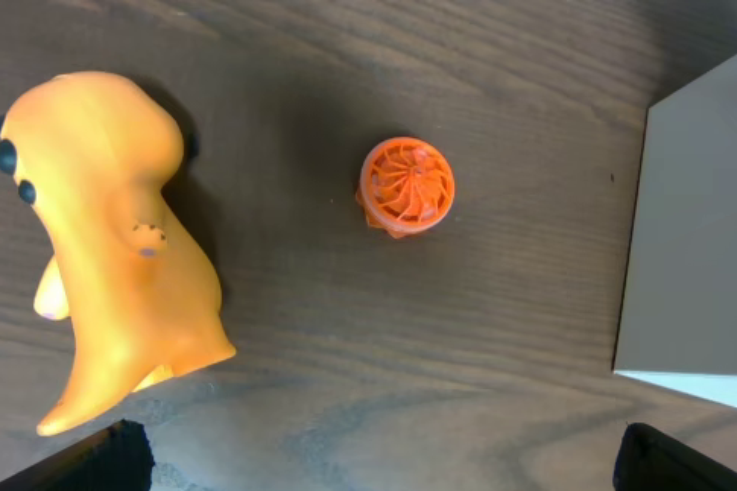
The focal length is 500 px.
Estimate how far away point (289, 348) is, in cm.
25.7
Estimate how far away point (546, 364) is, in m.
0.293
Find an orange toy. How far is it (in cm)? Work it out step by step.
Pixel: (90, 146)
Opposite edges: (63, 77), (136, 389)
Apparent size = sqrt((136 - 63)^2 + (389 - 77)^2) = 320 px
Actual size: about 12.8 cm
Depth = focal length * actual size / apparent size = 500 * 12.8 / 320 = 20.0 cm
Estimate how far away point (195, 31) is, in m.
0.271
